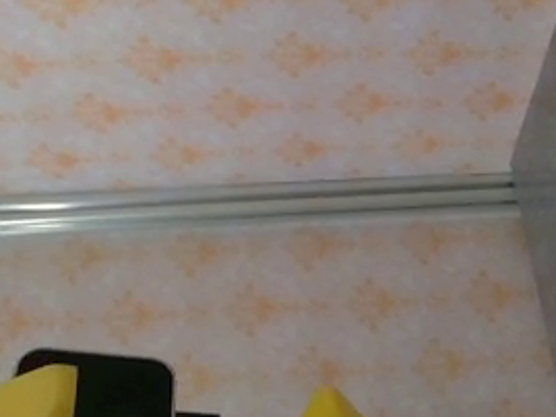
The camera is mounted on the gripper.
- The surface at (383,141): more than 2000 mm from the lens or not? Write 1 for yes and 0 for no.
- 0
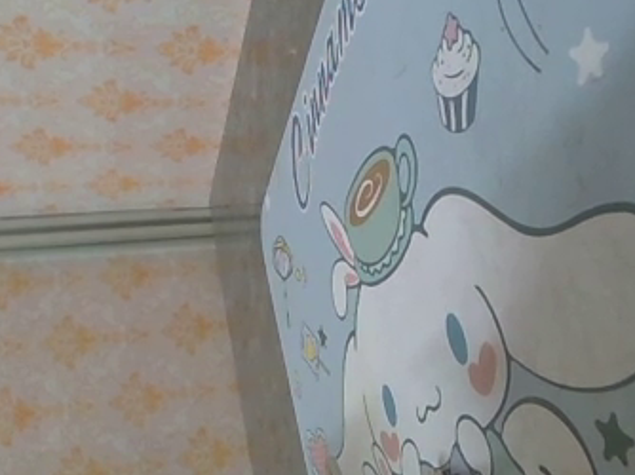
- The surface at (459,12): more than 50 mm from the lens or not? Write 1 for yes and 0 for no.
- 1
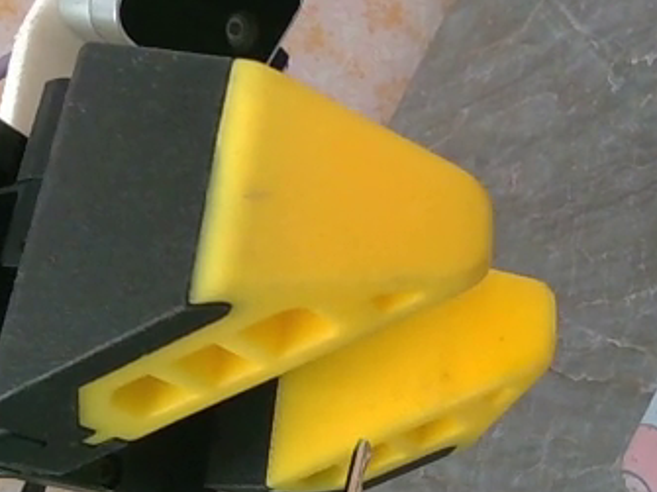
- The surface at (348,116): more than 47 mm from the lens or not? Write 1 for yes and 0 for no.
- 1
